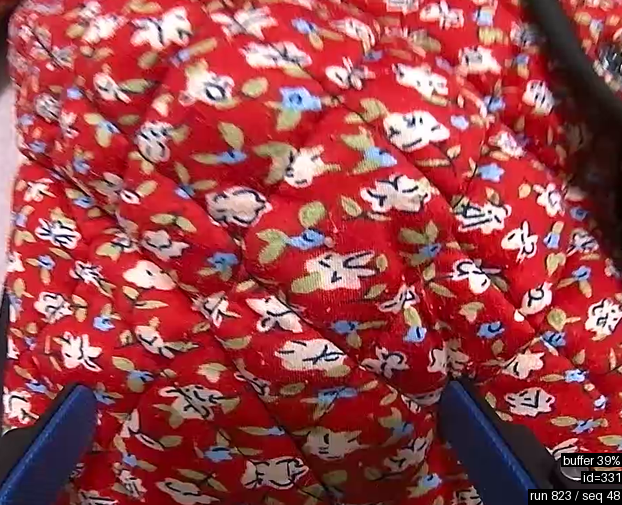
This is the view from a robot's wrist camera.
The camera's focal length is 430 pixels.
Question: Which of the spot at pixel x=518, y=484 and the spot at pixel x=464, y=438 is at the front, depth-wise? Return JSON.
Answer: {"result": "spot at pixel x=518, y=484"}

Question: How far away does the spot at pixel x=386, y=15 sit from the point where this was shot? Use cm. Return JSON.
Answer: {"result_cm": 15.4}

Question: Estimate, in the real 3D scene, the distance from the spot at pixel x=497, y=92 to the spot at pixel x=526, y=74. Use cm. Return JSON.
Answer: {"result_cm": 1.8}

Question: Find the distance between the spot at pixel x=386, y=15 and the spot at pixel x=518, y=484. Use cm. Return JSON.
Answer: {"result_cm": 16.4}

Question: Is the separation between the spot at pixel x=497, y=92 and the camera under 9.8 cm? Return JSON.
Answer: {"result": false}

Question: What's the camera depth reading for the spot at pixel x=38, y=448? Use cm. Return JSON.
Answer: {"result_cm": 7.4}

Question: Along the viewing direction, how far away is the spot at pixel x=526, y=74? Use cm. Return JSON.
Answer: {"result_cm": 14.8}

